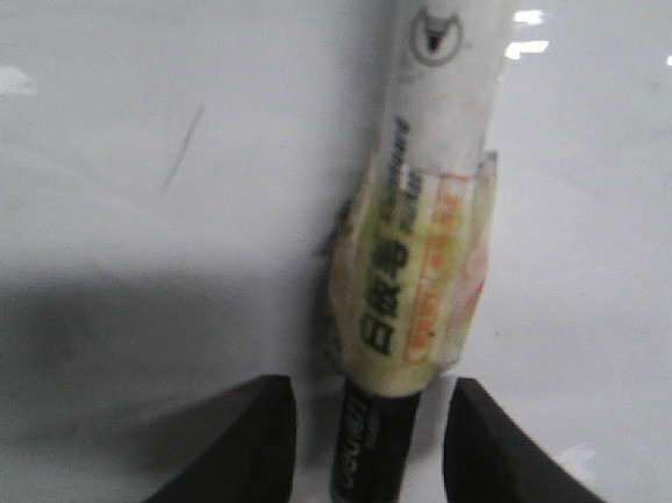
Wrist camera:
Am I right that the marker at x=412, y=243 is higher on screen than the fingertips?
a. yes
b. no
a. yes
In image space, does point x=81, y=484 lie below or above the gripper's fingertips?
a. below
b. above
a. below
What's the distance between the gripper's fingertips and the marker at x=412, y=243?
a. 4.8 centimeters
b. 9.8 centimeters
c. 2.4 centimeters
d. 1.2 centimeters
a. 4.8 centimeters
